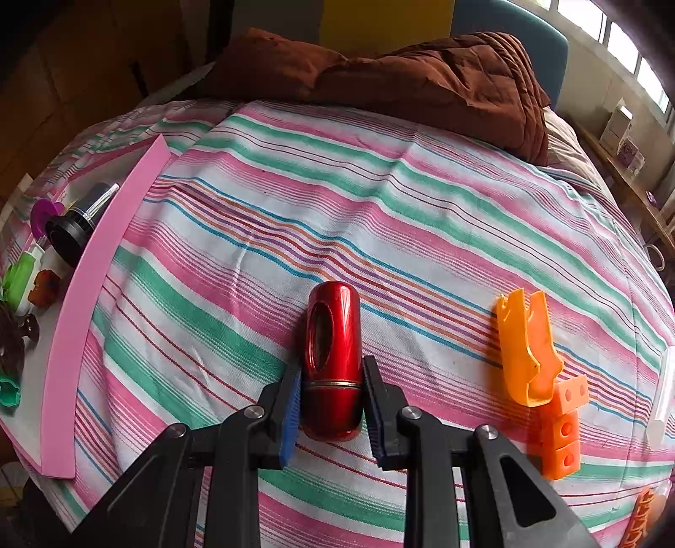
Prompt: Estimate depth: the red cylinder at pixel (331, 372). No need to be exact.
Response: about 10 cm

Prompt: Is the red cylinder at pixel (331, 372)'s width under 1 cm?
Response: no

